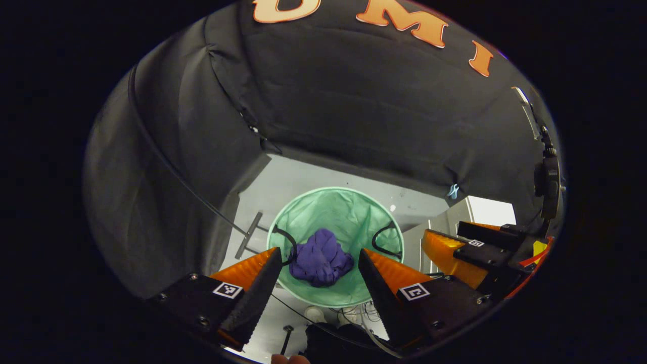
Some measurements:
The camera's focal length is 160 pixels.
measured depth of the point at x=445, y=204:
42.5 inches.
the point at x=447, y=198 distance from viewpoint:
42.8 inches.
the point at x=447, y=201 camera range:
42.6 inches.
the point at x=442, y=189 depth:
40.3 inches.
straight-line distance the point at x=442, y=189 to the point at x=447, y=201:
7.5 inches.
